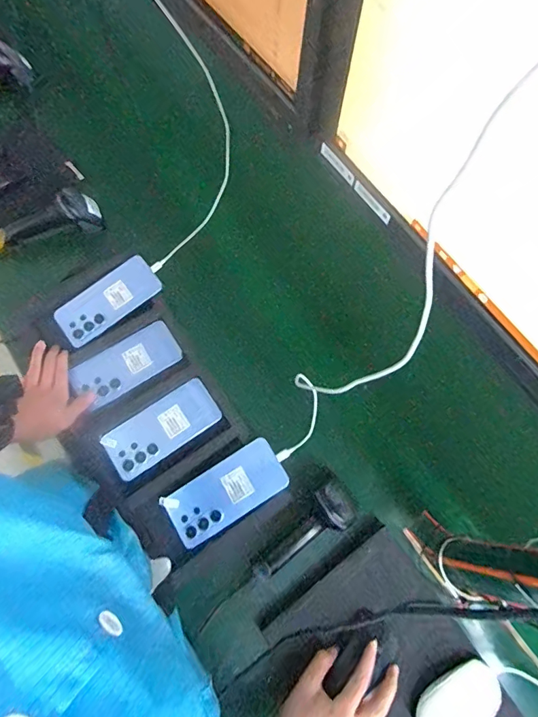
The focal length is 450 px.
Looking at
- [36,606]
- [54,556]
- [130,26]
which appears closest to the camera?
[36,606]

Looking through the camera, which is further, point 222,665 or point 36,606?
point 222,665

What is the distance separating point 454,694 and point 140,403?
0.549 meters

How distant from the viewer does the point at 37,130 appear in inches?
32.45

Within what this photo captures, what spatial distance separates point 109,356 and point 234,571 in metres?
0.361

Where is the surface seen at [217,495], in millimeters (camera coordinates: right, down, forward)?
(-74, 191, 661)

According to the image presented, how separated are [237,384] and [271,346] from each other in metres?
0.079

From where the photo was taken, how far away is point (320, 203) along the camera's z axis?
2.107ft

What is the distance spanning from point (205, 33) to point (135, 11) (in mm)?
462

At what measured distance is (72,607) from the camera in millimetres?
309

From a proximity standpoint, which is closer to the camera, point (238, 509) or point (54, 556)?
point (54, 556)

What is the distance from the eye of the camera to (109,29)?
0.813 meters

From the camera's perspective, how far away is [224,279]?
70.6 centimetres

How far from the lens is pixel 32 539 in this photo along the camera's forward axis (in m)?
0.314

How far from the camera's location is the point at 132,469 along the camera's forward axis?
0.666 metres

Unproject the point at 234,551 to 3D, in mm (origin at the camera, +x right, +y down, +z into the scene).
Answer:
(-48, 261, 646)

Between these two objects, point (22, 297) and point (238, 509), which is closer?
point (238, 509)

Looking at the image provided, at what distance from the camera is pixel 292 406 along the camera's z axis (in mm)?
683

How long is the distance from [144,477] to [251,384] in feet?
0.668

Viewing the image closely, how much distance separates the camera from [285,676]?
0.588 metres

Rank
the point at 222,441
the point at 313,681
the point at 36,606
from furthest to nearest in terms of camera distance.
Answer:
the point at 222,441 > the point at 313,681 > the point at 36,606

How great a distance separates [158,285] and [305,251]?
0.797ft

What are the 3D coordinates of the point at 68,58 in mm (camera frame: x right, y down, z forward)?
(-399, -597, 835)
